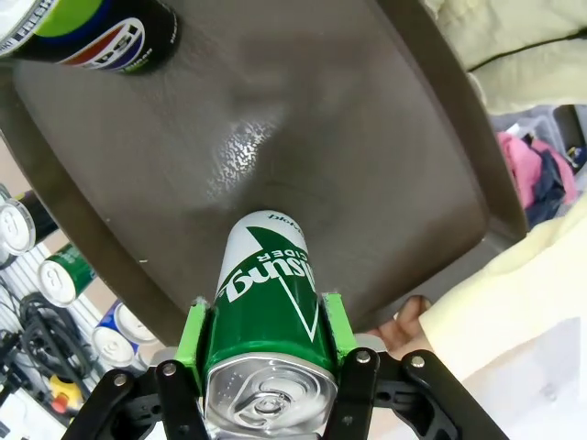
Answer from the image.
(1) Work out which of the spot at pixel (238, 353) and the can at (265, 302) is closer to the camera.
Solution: spot at pixel (238, 353)
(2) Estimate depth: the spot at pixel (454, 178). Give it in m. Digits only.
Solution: 0.246
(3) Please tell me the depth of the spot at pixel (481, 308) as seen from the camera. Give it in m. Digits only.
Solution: 0.193
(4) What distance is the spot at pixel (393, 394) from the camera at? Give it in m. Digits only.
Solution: 0.096
